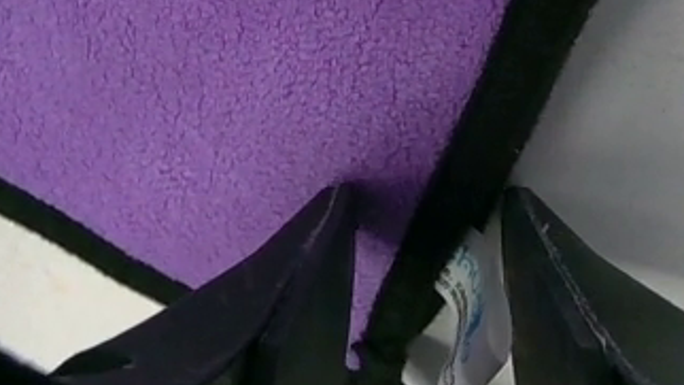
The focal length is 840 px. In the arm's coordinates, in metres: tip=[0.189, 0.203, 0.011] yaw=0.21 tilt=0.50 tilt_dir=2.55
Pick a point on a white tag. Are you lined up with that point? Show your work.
White tag: at (468, 283)
Spot straight below the gripper: (427, 207)
Error right in the image ~ 0.008 m
Error up in the image ~ -0.014 m
Image right, in the arm's axes = (cos(yaw), sin(yaw)) = (cos(0.21), sin(0.21)) = (0.978, 0.208)
Image up, in the arm's axes = (-sin(yaw), cos(yaw)) = (-0.208, 0.978)
Move = error right * image right + error up * image up = 0.008 * (0.978, 0.208) + (-0.014) * (-0.208, 0.978) = (0.011, -0.012) m
Target = tip + move = (0.189, 0.203) + (0.011, -0.012) = (0.200, 0.191) m
Length of the move = sqrt(0.011**2 + (-0.012)**2) = 0.016 m
Lined up (within 0.02 m)? 0.016 < 0.02, so yes
